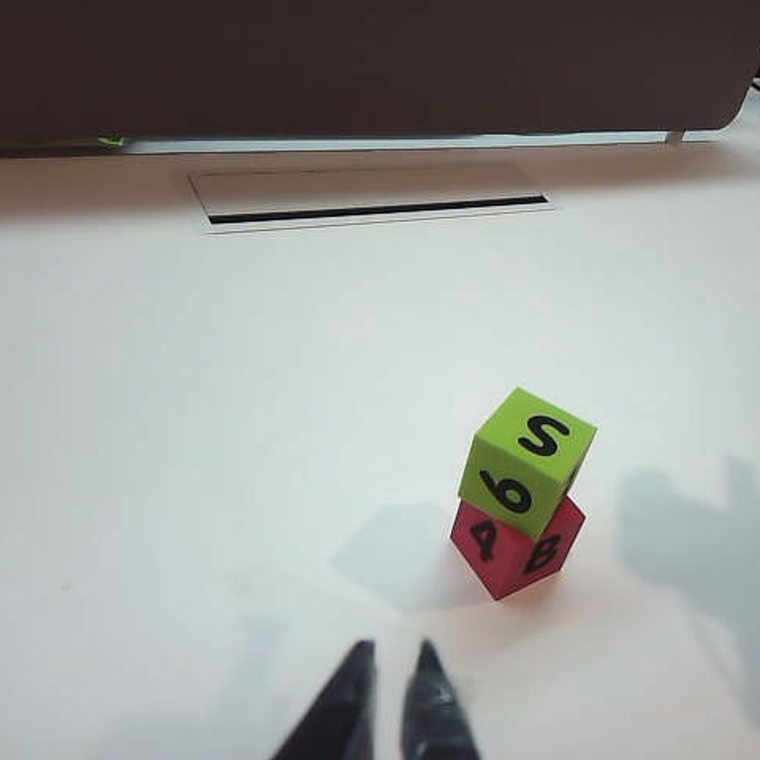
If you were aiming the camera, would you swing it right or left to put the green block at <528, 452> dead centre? right
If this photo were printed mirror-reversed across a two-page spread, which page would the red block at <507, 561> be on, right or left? left
